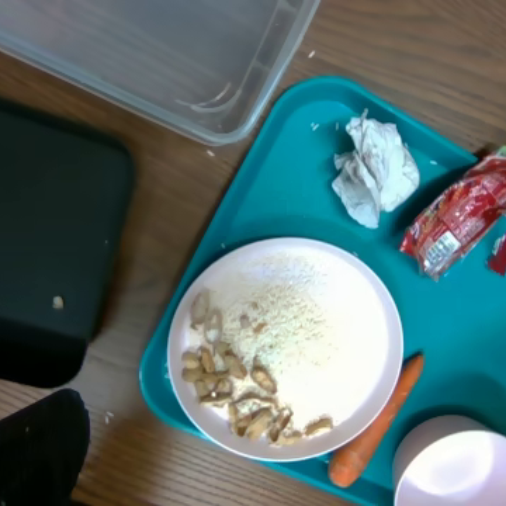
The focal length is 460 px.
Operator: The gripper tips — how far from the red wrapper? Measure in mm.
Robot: approximately 311 mm
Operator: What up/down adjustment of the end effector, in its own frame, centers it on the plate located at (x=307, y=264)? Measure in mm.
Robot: 94 mm down
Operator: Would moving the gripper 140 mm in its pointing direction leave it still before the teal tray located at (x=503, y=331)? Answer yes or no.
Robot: yes
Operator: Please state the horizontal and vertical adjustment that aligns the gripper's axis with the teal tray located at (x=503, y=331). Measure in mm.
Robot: 175 mm to the right, 166 mm down
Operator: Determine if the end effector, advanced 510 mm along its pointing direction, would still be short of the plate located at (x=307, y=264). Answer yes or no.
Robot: no
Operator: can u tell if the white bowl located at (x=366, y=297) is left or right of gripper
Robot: right
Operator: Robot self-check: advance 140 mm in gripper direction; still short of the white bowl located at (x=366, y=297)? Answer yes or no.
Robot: yes
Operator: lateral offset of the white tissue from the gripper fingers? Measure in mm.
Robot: 52 mm to the right
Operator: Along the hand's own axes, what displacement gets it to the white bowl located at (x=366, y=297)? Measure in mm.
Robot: 48 mm to the right, 121 mm down, 245 mm forward
